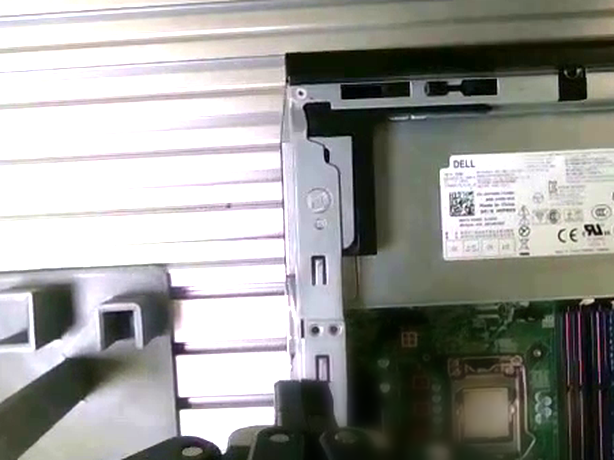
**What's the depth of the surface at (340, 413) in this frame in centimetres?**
20.6 centimetres.

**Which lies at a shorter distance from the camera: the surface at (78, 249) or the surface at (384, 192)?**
That's the surface at (384, 192).

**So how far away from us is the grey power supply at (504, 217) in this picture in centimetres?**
Approximately 22.7 centimetres.

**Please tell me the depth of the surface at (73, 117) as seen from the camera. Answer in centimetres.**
The depth is 36.5 centimetres.

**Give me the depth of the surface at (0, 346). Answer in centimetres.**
Estimated at 32.6 centimetres.

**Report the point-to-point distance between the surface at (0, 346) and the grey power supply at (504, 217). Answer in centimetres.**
30.4 centimetres

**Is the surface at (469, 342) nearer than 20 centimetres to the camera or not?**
No

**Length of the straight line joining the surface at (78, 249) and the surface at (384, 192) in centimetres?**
That's roughly 24.2 centimetres.

